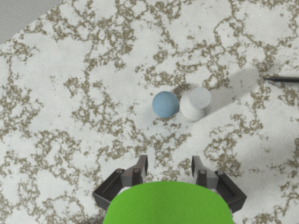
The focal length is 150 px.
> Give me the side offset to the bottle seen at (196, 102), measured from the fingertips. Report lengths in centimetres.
Right 3.6 centimetres.
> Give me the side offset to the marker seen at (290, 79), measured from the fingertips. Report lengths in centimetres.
Right 25.9 centimetres.
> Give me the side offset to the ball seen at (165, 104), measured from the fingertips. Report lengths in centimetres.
Left 1.0 centimetres.
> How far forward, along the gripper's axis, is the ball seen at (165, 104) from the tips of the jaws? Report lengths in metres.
0.162 metres.
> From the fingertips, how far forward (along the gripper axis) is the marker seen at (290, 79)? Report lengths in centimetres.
22.6 centimetres.
